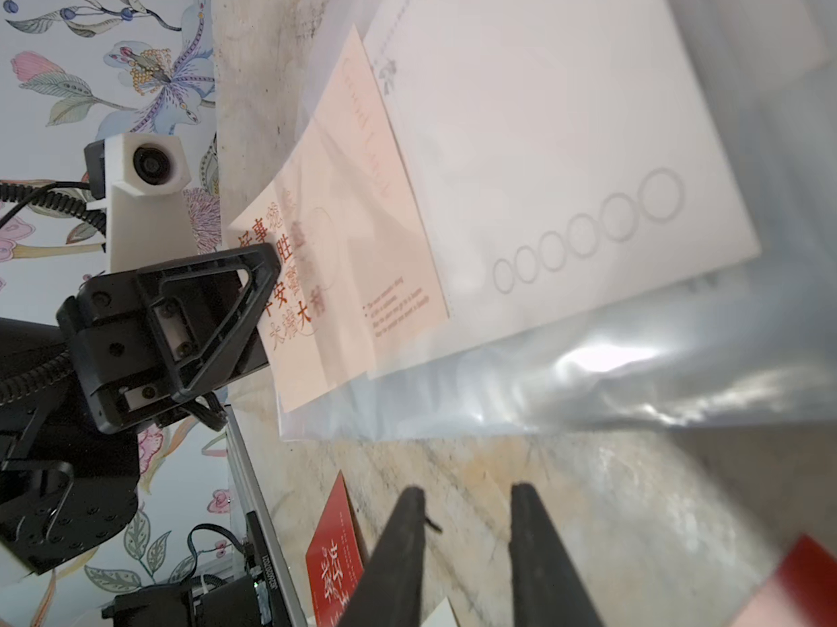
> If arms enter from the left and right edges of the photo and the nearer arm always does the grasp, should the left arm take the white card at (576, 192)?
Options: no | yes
no
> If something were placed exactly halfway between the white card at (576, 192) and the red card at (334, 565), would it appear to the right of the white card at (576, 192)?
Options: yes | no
no
